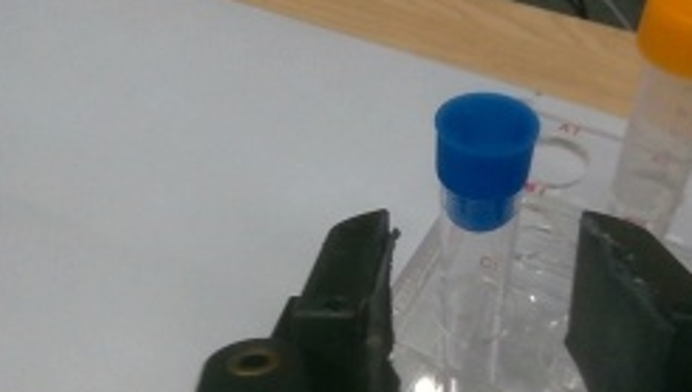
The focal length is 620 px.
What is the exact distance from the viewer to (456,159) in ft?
0.31

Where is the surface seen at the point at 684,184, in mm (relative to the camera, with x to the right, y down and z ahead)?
(77, -3, 131)

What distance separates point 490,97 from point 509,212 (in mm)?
20

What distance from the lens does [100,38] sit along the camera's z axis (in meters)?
0.34

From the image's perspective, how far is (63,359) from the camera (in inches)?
8.42

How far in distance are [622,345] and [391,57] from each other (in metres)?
0.25

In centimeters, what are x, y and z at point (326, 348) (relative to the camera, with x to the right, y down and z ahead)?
(-0.2, 1.8, 7.2)

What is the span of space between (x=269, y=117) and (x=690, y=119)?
7.83 inches

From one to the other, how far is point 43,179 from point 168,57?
8.8 centimetres

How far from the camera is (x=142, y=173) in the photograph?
0.887ft

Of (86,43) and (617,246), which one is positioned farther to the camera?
(86,43)

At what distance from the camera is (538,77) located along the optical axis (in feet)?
1.03

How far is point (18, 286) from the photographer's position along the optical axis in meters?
0.24

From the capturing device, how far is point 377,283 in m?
0.08

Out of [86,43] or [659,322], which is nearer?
[659,322]

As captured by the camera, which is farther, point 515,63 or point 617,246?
point 515,63

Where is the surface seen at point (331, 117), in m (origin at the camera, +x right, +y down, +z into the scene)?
(-0.005, -0.035, 0.281)

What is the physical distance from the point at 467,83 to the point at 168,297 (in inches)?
6.37

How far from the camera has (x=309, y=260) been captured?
22.9cm

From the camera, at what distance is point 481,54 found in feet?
1.09

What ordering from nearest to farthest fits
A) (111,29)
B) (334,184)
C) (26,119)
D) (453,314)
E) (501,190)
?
(501,190)
(453,314)
(334,184)
(26,119)
(111,29)

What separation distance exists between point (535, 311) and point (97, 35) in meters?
0.30

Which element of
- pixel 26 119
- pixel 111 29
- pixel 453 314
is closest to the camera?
pixel 453 314
